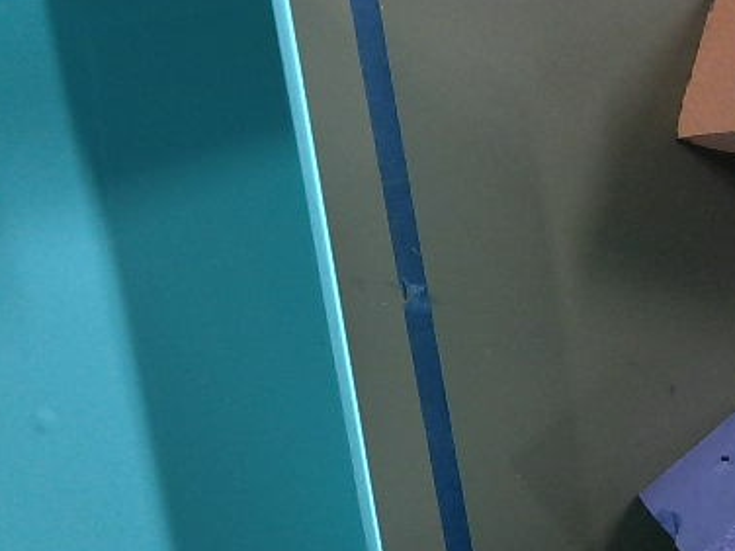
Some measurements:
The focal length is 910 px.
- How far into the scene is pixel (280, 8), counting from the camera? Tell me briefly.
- Around 22.1cm.
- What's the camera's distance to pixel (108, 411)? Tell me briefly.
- About 34.1cm.
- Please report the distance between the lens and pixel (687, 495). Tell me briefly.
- Looks like 32.1cm.
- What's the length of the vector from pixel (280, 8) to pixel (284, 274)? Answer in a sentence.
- That's roughly 13.0cm.
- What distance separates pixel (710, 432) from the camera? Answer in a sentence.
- It's roughly 34.2cm from the lens.
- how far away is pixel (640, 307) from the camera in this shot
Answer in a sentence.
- Its depth is about 33.5cm.
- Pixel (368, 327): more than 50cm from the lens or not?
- No
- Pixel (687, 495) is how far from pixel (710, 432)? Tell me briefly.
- Looks like 3.2cm.
